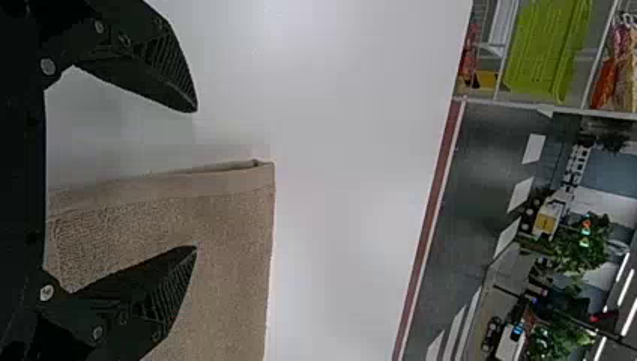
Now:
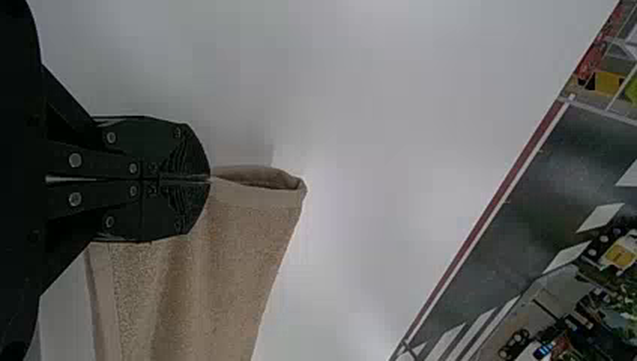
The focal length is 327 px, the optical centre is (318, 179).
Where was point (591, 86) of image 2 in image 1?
[476, 84]
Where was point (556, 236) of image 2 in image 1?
[493, 222]
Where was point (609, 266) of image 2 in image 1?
[541, 235]
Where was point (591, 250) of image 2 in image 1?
[523, 225]
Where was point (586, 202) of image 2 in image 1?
[505, 184]
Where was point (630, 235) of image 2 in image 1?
[547, 202]
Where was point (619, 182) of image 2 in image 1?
[524, 160]
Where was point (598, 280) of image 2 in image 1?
[537, 249]
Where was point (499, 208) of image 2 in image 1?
[438, 210]
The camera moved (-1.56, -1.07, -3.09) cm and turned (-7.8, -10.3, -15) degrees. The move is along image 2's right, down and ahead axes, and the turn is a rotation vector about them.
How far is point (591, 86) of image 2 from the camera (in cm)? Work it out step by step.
In image 1: (476, 84)
Lens distortion: small
Without the rotation = (476, 84) rotated by (7.8, 10.3, 15) degrees = (596, 80)
Parallax in y = 80 - 86 = -6 px, too small to triangulate
Depth by eye ~ 169.9 cm
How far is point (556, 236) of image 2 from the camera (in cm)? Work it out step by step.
In image 1: (493, 222)
Lens distortion: small
Without the rotation = (493, 222) rotated by (7.8, 10.3, 15) degrees = (559, 236)
Parallax in x = 559 - 556 = 3 px, too small to triangulate
Depth by eye ~ 486.4 cm
